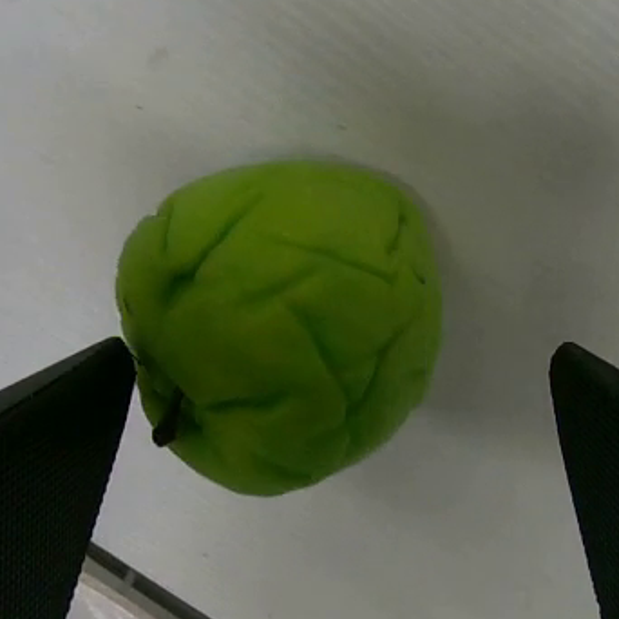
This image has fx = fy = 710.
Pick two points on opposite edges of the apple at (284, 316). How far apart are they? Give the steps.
True span ≈ 6.7 cm
Opposite edges: (247, 166), (325, 479)
Apparent span = √((325 - 247)² + (479 - 166)²) = 323 px
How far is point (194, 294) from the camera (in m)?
0.134
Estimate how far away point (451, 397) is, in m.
0.200
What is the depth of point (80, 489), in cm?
12.4
